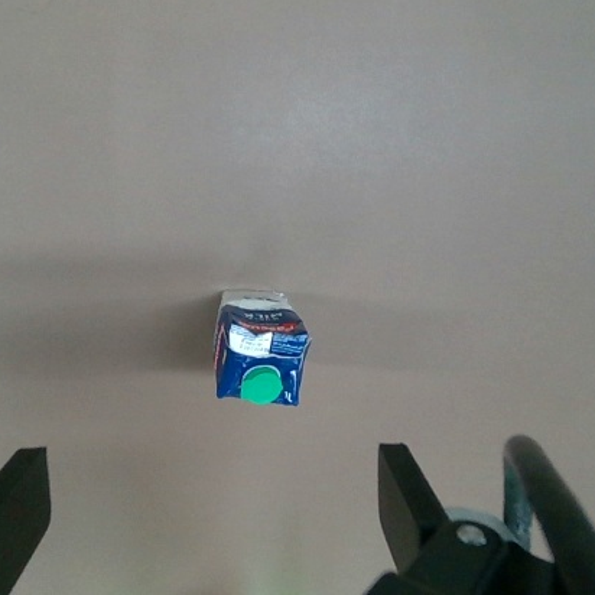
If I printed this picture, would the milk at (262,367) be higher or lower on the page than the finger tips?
higher
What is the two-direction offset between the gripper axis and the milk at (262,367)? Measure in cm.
right 2.3 and down 6.8
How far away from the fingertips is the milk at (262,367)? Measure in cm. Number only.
29.2
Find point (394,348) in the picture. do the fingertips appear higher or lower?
lower
